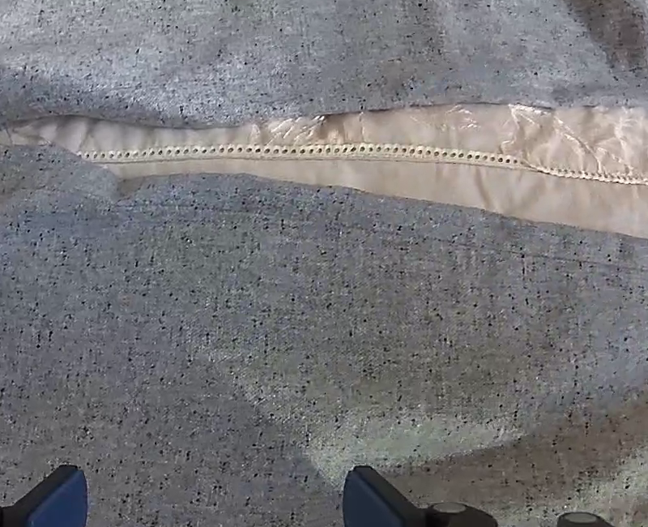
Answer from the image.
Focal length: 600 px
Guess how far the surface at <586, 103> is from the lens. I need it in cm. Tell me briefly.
The surface at <586, 103> has a depth from the camera of 34.9 centimetres.
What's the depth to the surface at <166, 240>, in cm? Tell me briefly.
The surface at <166, 240> has a depth from the camera of 28.9 centimetres.
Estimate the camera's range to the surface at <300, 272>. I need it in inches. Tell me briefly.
The surface at <300, 272> lies at roughly 11.3 inches from the camera.
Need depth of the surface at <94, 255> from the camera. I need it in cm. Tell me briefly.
The camera sees the surface at <94, 255> at a depth of 28.3 centimetres.
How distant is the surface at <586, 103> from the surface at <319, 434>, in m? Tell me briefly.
Going straight from the surface at <319, 434> to the surface at <586, 103> covers 0.259 metres.
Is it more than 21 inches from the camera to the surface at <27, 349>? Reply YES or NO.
NO.
